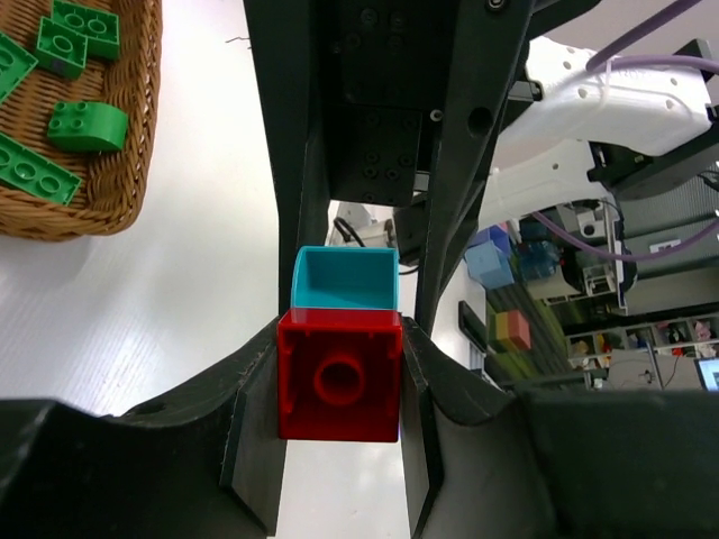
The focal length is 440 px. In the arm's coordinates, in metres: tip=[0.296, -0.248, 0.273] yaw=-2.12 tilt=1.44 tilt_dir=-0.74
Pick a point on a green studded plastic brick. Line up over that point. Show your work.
Green studded plastic brick: at (26, 171)
Where the gripper would land: (343, 324)
Error right in the picture ≈ -0.056 m
Error up in the picture ≈ 0.152 m
Picture right, in the arm's axes = (cos(yaw), sin(yaw)) = (cos(-2.12), sin(-2.12)) = (-0.522, -0.853)
Picture up, in the arm's axes = (-sin(yaw), cos(yaw)) = (0.853, -0.522)
Move = error right * picture right + error up * picture up = -0.056 * (-0.522, -0.853) + 0.152 * (0.853, -0.522) = (0.159, -0.032) m
New position = tip + move = (0.296, -0.248) + (0.159, -0.032) = (0.455, -0.280) m
Length of the move = sqrt(0.159^2 + (-0.032)^2) = 0.162 m
Lined up already (within 0.02 m)? 0.162 >= 0.02, so no
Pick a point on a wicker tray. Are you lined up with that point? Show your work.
Wicker tray: at (106, 204)
Where the gripper would land: (343, 324)
Error right in the picture ≈ -0.007 m
Error up in the picture ≈ 0.145 m
Picture right, in the arm's axes = (cos(yaw), sin(yaw)) = (cos(-2.12), sin(-2.12)) = (-0.522, -0.853)
Picture up, in the arm's axes = (-sin(yaw), cos(yaw)) = (0.853, -0.522)
Move = error right * picture right + error up * picture up = -0.007 * (-0.522, -0.853) + 0.145 * (0.853, -0.522) = (0.127, -0.070) m
New position = tip + move = (0.296, -0.248) + (0.127, -0.070) = (0.423, -0.318) m
Length of the move = sqrt(0.127^2 + (-0.070)^2) = 0.145 m
Lined up (within 0.02 m)? 0.145 >= 0.02, so no
